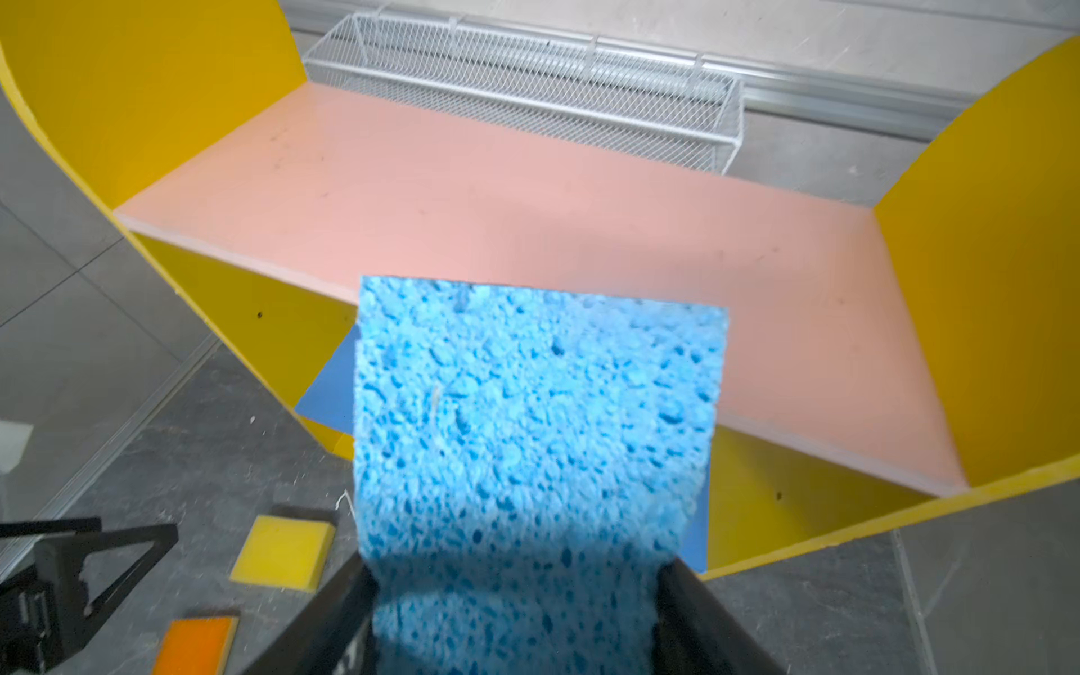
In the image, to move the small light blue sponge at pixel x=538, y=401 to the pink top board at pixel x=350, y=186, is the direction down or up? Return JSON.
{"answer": "up"}

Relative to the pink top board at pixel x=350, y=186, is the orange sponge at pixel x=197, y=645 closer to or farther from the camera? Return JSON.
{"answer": "farther"}

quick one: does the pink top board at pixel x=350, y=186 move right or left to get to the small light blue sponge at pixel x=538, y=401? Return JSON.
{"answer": "right"}

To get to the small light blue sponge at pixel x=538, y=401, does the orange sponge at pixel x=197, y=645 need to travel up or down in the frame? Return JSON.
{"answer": "up"}

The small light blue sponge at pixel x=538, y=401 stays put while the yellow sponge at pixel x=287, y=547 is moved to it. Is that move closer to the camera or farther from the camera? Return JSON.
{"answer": "closer"}

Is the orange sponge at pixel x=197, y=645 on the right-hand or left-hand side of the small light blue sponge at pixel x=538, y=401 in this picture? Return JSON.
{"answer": "left"}

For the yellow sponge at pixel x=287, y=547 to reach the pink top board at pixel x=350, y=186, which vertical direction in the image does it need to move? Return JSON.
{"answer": "up"}

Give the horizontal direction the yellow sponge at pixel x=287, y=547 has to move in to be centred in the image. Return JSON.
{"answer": "right"}

